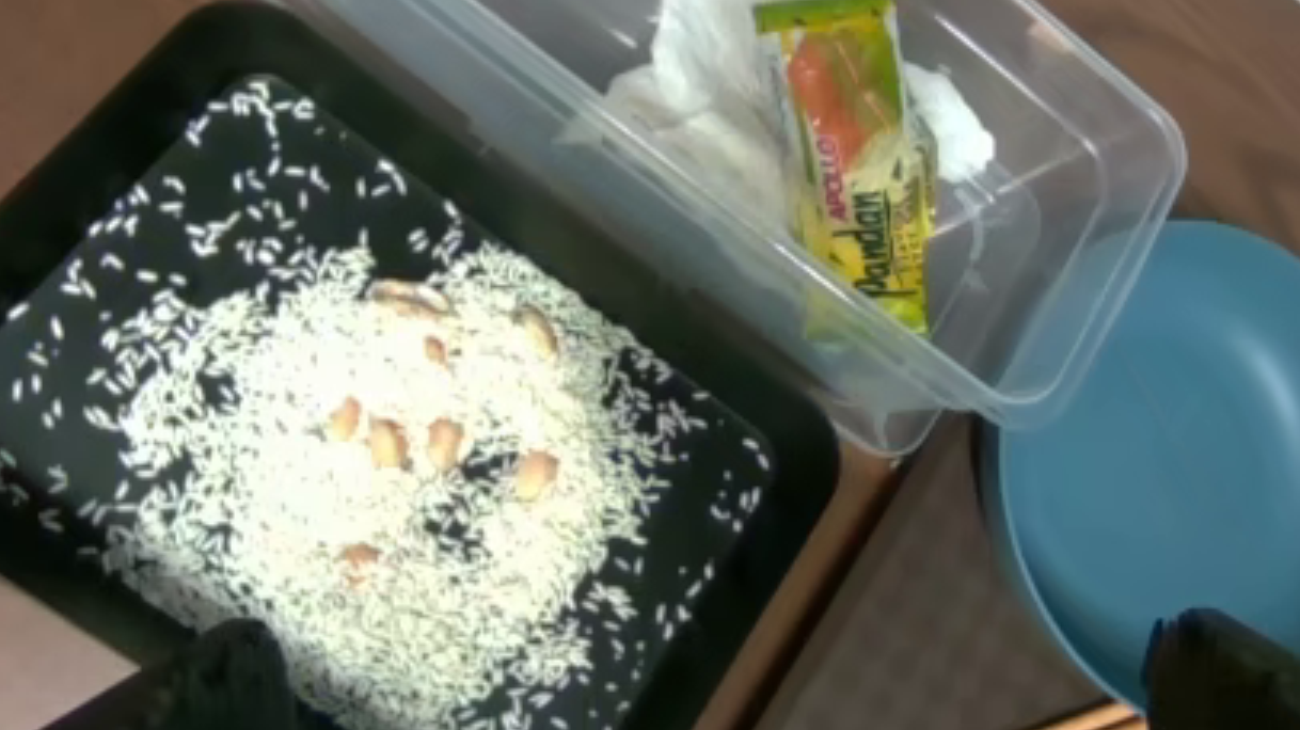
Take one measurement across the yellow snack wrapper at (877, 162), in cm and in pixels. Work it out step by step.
Physical span ≈ 5.3 cm
Opposite edges: (793, 177), (931, 153)
Apparent span = √((931 − 793)² + (177 − 153)²) = 140 px
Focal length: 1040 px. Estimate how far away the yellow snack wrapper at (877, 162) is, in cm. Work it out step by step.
Depth = focal length × physical span / apparent span = 1040 × 5.3 / 140 = 39.4 cm
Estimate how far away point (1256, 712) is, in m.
0.078
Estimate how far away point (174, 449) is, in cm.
34.6
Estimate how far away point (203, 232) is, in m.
0.363
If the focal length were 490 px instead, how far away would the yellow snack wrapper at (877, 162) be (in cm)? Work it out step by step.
Depth = focal length × physical span / apparent span = 490 × 5.3 / 140 = 18.6 cm
